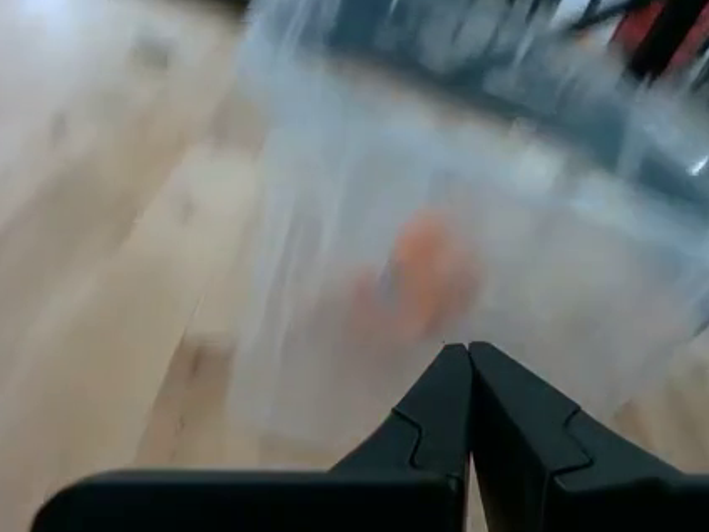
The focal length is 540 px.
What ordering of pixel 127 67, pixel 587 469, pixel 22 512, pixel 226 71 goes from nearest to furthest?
pixel 587 469 → pixel 22 512 → pixel 127 67 → pixel 226 71

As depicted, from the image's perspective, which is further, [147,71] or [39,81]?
[147,71]

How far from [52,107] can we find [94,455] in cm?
23.8

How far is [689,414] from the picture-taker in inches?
12.34

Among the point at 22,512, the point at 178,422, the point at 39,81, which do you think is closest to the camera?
the point at 22,512

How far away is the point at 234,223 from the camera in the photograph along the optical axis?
0.316 meters

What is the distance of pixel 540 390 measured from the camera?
0.254 ft

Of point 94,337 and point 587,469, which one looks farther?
point 94,337

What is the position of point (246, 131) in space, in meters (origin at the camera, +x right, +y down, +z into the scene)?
(-0.076, -0.097, 0.404)

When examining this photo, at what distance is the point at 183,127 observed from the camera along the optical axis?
1.237 feet

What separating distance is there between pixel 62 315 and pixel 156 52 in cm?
29.6

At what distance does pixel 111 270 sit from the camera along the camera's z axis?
0.855 ft

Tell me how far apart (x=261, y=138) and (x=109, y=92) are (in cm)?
10.0

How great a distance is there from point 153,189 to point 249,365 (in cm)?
12.9

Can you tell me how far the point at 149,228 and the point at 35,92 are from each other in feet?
0.451

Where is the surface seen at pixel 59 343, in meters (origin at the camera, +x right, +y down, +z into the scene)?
(-0.113, 0.030, 0.223)

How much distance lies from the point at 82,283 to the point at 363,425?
5.37 inches

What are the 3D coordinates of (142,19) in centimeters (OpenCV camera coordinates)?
(-18.3, -21.5, 50.0)

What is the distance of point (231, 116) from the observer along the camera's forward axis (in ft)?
1.353

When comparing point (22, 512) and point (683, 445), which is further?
point (683, 445)

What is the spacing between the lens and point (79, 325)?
0.232 metres

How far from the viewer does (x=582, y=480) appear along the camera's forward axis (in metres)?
0.053

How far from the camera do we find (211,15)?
1.858 ft
